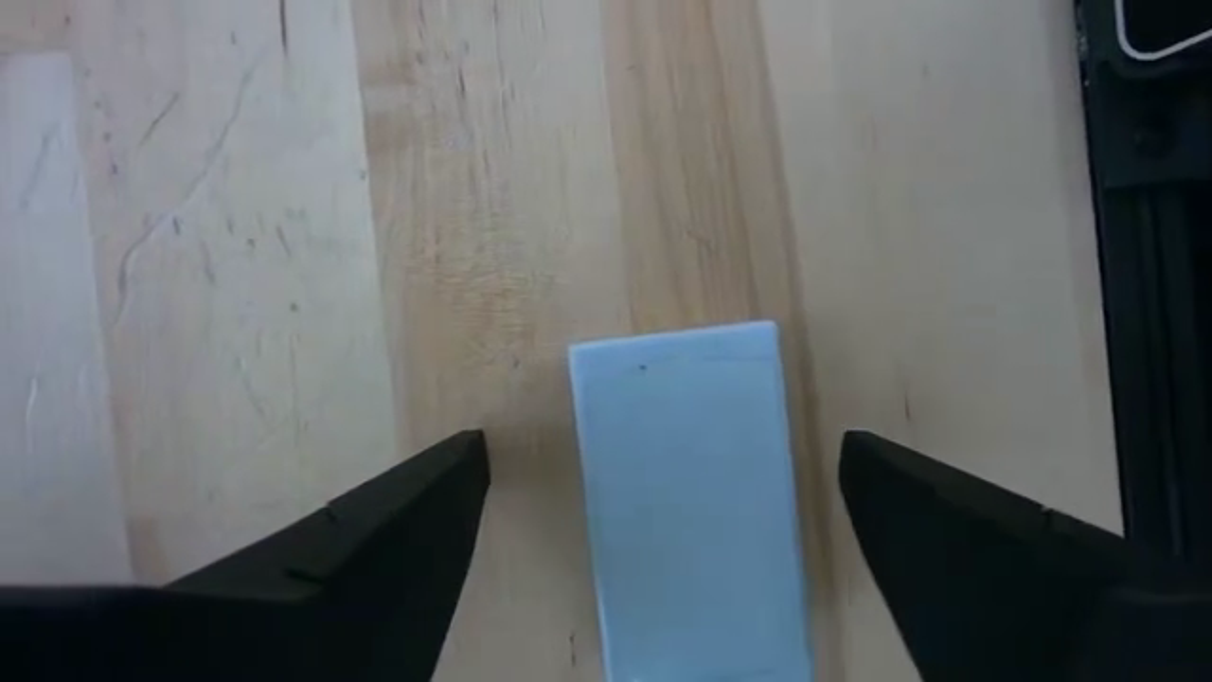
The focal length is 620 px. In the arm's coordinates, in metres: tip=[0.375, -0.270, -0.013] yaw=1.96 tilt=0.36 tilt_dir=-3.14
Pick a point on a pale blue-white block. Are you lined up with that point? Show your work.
Pale blue-white block: pixel (692, 495)
Spot straight below the gripper: (668, 453)
Error right in the image ≈ 0.000 m
Error up in the image ≈ -0.003 m
Image right, in the arm's axes = (cos(yaw), sin(yaw)) = (cos(1.96), sin(1.96)) = (-0.379, 0.925)
Image up, in the arm's axes = (-sin(yaw), cos(yaw)) = (-0.925, -0.379)
Move = error right × image right + error up × image up = 0.000 × (-0.379, 0.925) + (-0.003) × (-0.925, -0.379) = (0.003, 0.001) m
Goal = tip + move = (0.375, -0.270) + (0.003, 0.001) = (0.378, -0.269) m
Length of the move = √(0.003² + 0.001²) = 0.003 m
Lined up (within 0.02 m)? 0.003 < 0.02, so yes
